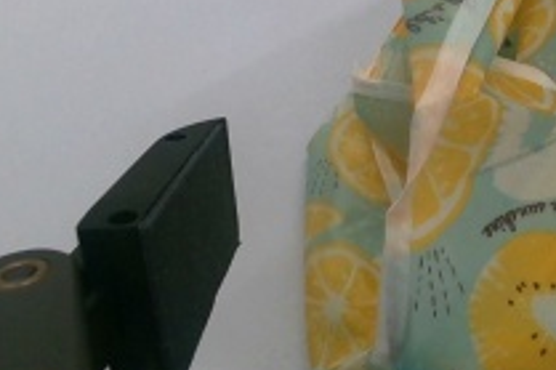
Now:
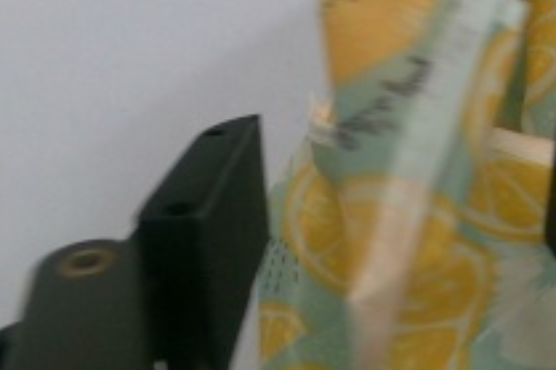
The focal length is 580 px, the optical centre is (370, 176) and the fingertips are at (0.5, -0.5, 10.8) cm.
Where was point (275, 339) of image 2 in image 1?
[317, 224]
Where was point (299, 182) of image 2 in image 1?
[341, 122]
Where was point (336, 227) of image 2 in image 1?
[367, 156]
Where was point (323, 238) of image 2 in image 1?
[357, 162]
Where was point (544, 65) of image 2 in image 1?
[530, 38]
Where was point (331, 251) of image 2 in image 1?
[363, 172]
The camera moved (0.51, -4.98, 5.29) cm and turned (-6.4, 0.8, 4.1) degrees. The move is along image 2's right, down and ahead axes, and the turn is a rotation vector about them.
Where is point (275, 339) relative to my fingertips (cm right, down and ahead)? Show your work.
Same point in image 1: (317, 224)
Lens distortion: small
With the camera's turn undone = (317, 224) rotated by (6.4, -0.8, -4.1) degrees = (310, 163)
Parallax in y = 163 - 339 = -176 px
Pixels from centre = 163 - 176 = -13 px
Depth = (focal length * move down - pixels from centre * move ahead) / parallax = (580 * (-4.98) - (-13) * 5.29) / (-176) = (-2888.4 - (-68.77)) / (-176) = -2819.63 / (-176) = 16.0 cm
Right of the camera = (x - centre x) * depth / focal length = (275 - 370) * 16.0 / 580 = -2.6 cm
Down from the camera = (y - centre y) * depth / focal length = (339 - 176) * 16.0 / 580 = 4.5 cm
Offset = (right, down, depth) - fingertips = (-2.6, 4.5, 16.0) - (0.5, -0.5, 10.8) = (-3.1, 5.0, 5.2) cm
Would closing now pinch that exact spot? no
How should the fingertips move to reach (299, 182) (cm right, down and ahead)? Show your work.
Same point in image 1: (341, 122)
Lens distortion: small
With the camera's turn undone = (341, 122) rotated by (6.4, -0.8, -4.1) degrees = (326, 58)
Parallax in y = 58 - 182 = -124 px
Pixels from centre = 58 - 176 = -118 px
Depth = (focal length * move down - pixels from centre * move ahead) / parallax = (580 * (-4.98) - (-118) * 5.29) / (-124) = (-2888.4 - (-624.22)) / (-124) = -2264.18 / (-124) = 18.3 cm
Right of the camera = (x - centre x) * depth / focal length = (299 - 370) * 18.3 / 580 = -2.2 cm
Down from the camera = (y - centre y) * depth / focal length = (182 - 176) * 18.3 / 580 = 0.2 cm
Offset = (right, down, depth) - fingertips = (-2.2, 0.2, 18.3) - (0.5, -0.5, 10.8) = (-2.7, 0.7, 7.5) cm
Would closing now pinch that exact spot? no
